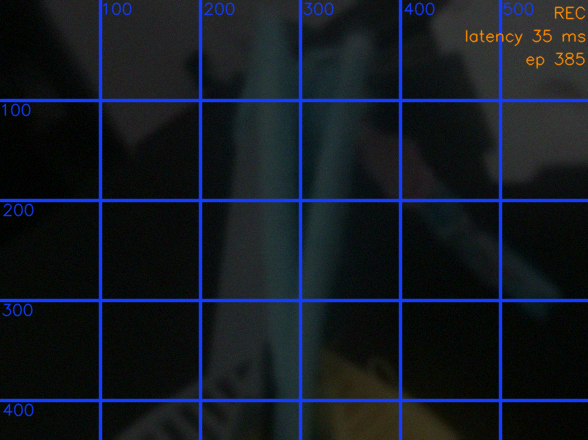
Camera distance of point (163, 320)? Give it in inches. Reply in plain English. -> Close to 14.6 inches.
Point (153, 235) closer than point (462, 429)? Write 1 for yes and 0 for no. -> 0
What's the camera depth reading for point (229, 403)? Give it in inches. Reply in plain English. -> Estimated at 4.4 inches.
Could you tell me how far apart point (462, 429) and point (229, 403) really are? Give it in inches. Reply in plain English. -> Around 7.2 inches.
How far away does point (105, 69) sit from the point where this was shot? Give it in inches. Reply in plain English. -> Maybe 63.8 inches.
